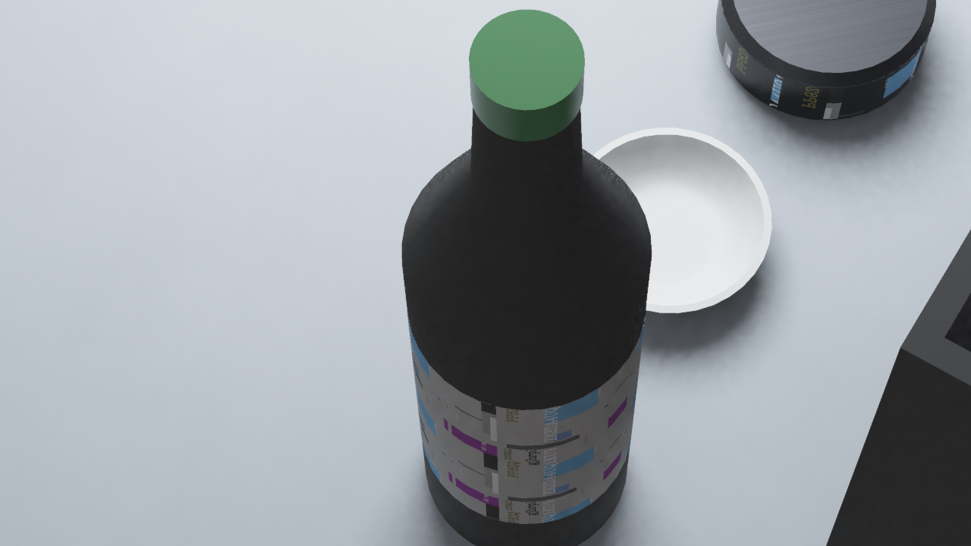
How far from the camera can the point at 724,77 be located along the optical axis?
0.944 metres

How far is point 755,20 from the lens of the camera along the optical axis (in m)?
0.915

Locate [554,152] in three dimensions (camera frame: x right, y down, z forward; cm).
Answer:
(1.8, -3.2, 62.3)

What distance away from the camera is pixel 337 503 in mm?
871

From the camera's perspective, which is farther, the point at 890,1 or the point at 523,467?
the point at 890,1

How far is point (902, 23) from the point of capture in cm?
91.3

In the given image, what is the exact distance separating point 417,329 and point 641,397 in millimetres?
188

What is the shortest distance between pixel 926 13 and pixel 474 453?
0.916ft

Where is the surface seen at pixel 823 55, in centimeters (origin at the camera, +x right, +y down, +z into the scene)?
(13.1, -8.4, 90.8)

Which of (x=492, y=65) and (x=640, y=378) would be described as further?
(x=640, y=378)

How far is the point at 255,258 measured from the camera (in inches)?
35.96

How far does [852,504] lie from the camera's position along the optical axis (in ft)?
2.533

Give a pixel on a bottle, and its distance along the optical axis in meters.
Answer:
(526, 302), 0.675 meters

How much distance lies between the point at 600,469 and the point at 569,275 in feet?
0.480

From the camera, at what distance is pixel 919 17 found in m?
0.914

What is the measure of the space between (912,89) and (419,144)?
200mm

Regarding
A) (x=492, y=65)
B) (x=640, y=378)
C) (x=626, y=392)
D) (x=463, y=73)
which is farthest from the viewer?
(x=463, y=73)

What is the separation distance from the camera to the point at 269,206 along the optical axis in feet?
3.028
